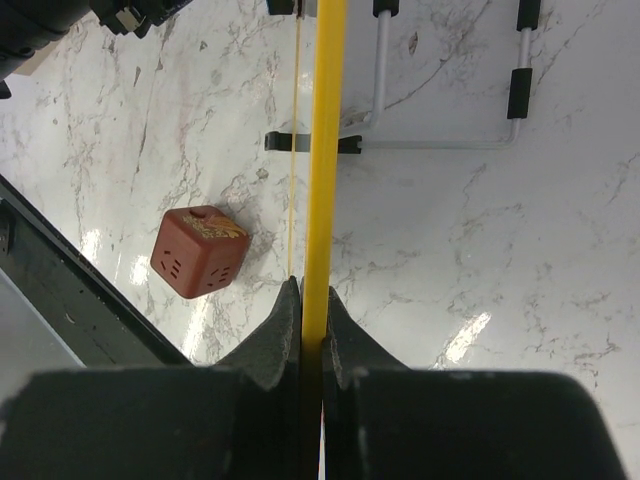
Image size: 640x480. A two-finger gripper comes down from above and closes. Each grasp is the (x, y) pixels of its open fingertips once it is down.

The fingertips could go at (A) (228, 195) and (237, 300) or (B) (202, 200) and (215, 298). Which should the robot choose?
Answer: B

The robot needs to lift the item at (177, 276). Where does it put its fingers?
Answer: [[195, 199], [208, 298]]

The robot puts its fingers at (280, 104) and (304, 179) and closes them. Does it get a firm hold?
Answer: Yes

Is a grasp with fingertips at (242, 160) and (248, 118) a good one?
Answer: No

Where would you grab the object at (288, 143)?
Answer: [[283, 164], [290, 118]]

